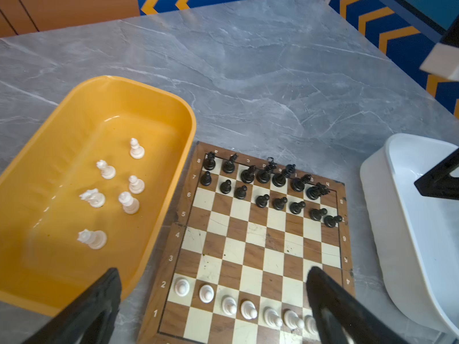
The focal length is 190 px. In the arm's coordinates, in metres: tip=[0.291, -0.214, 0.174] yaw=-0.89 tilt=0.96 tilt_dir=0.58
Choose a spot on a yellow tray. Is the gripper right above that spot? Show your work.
Yellow tray: at (21, 193)
Spot straight below the gripper: (194, 279)
Offset right in the picture ≈ -0.192 m
Offset up in the picture ≈ 0.077 m
Picture right, in the arm's axes = (cos(yaw), sin(yaw)) = (cos(-0.89), sin(-0.89)) = (0.629, -0.777)
Picture up, in the arm's axes = (-sin(yaw), cos(yaw)) = (0.777, 0.629)
Move = offset right × picture right + offset up × picture up = -0.192 × (0.629, -0.777) + 0.077 × (0.777, 0.629) = (-0.061, 0.198) m
Target = tip + move = (0.291, -0.214) + (-0.061, 0.198) = (0.230, -0.016) m
Length of the move = √((-0.061)² + 0.198²) = 0.207 m
Lined up (within 0.02 m)? 0.207 ≥ 0.02, so no
